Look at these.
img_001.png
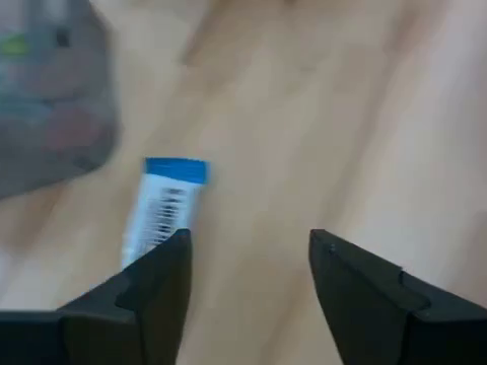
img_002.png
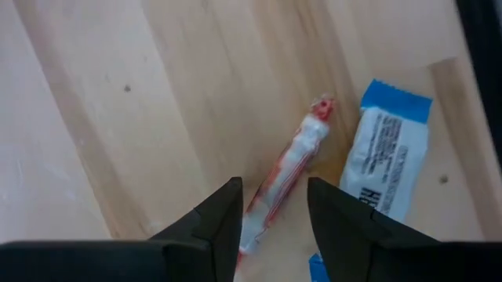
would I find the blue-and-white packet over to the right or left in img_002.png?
Right
